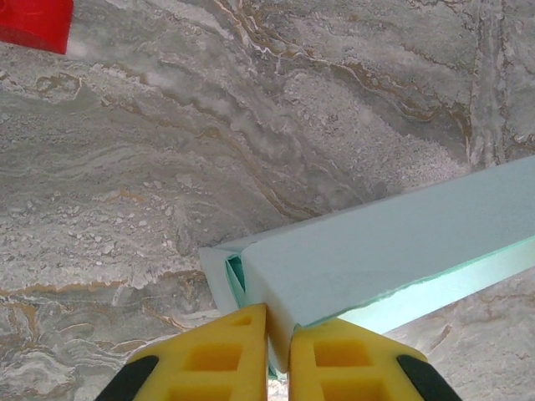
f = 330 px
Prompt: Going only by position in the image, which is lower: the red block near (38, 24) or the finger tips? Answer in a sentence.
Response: The finger tips are lower in the image.

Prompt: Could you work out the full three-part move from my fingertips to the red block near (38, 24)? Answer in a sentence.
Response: That's 12.1cm to the left, 8.1cm up and 11.7cm forward.

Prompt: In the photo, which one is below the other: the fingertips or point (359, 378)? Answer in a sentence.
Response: Point (359, 378) appears below the fingertips in the photo.

